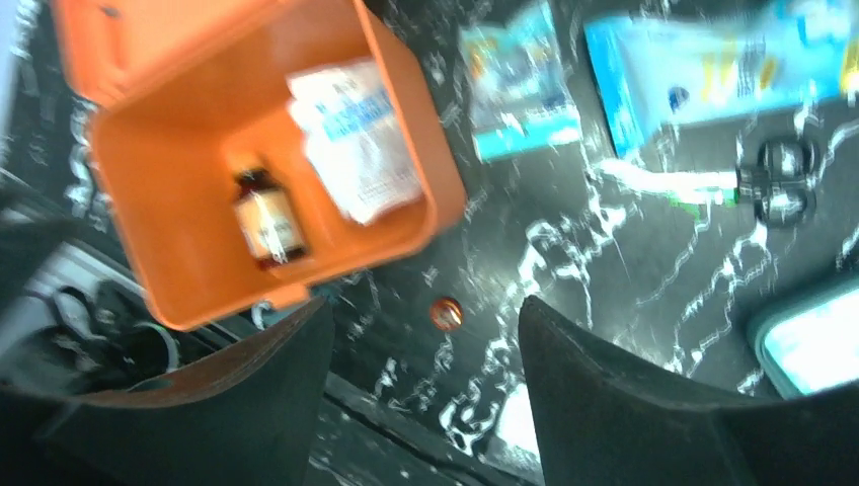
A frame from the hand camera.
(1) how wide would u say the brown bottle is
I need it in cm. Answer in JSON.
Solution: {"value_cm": 4.2}
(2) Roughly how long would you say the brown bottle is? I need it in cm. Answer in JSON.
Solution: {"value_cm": 8.4}
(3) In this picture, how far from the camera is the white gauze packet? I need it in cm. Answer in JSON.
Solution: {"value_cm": 31.2}
